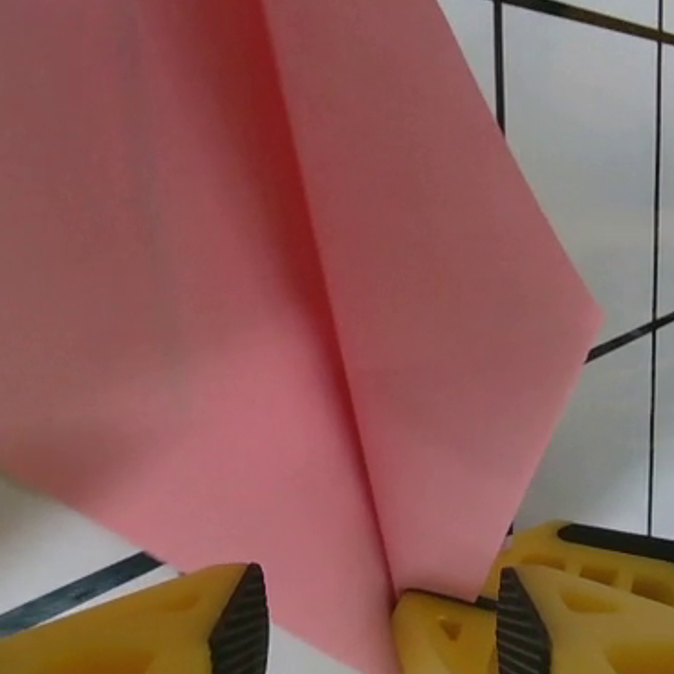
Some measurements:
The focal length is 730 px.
In which lateral direction, left or right, does the thin salmon-pink paper sheet at [275, 319] sit relative to the gripper?
Answer:
left
For the gripper to line up with the thin salmon-pink paper sheet at [275, 319], what vertical move in the end effector's frame is needed in inches?
Answer:
up: 0.6
What advance is still needed to bring the fingertips level with the thin salmon-pink paper sheet at [275, 319] in inches? Number only.
Answer:
2.0
